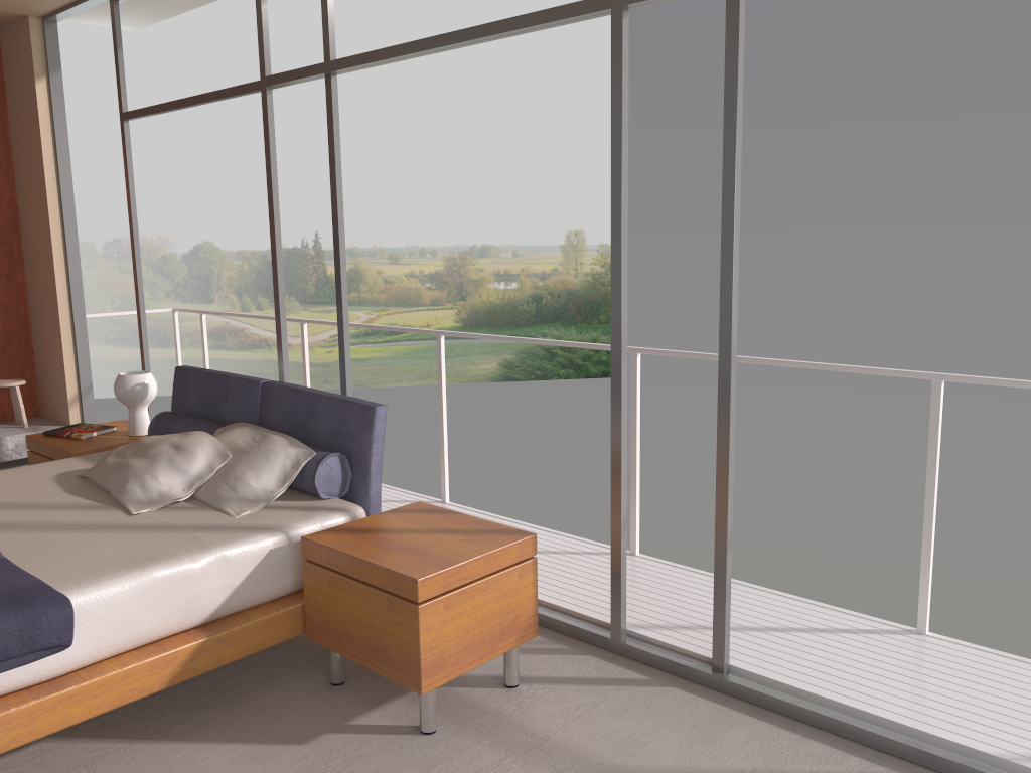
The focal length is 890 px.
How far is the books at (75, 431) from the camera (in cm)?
496.0
